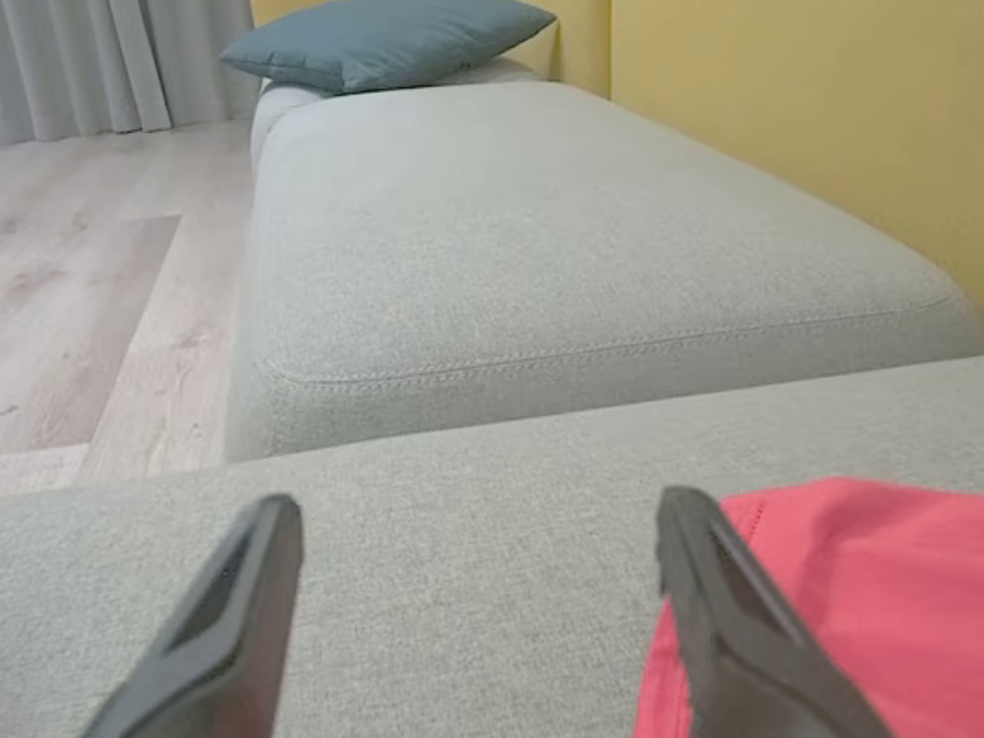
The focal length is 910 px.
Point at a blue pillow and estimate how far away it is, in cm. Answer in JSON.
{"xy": [394, 37], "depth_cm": 159.3}
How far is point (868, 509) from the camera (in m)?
0.297
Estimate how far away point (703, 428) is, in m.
0.423
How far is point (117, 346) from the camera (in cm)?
155.1
